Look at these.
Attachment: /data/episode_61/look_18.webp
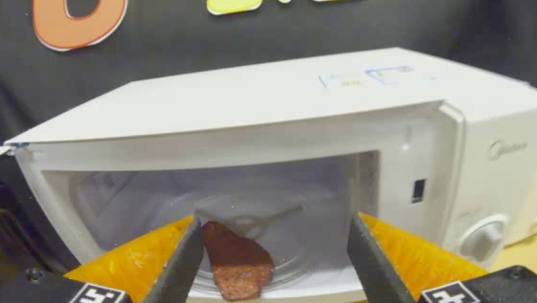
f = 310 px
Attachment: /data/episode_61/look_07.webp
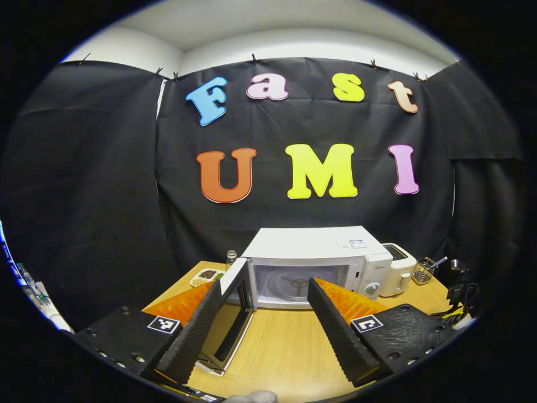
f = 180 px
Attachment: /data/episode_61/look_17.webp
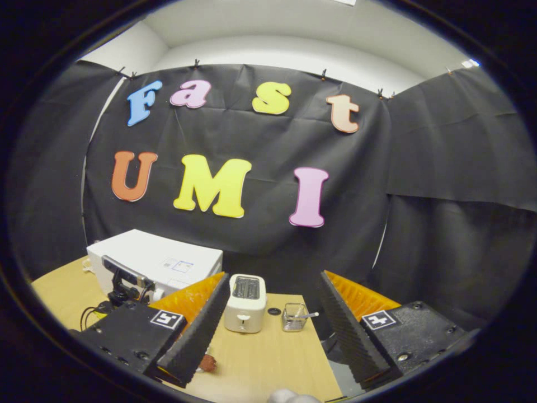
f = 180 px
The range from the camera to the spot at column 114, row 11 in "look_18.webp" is 21.1in.
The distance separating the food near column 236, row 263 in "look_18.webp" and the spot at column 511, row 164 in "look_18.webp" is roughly 10.9in.
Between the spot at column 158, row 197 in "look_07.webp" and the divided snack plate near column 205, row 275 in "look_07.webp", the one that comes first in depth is the divided snack plate near column 205, row 275 in "look_07.webp".
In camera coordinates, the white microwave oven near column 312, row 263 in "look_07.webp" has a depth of 16.1in.
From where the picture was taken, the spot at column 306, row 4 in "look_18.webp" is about 21.8in away.
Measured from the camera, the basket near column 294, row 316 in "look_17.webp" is 20.2in away.
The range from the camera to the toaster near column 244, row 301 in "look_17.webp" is 18.0in.
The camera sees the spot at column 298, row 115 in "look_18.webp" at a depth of 6.7in.
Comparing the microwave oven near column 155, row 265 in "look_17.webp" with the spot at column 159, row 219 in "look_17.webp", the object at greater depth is the spot at column 159, row 219 in "look_17.webp".
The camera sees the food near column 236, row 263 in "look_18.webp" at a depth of 12.2in.
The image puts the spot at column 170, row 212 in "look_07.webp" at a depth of 35.3in.
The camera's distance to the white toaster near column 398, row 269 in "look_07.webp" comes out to 16.6in.
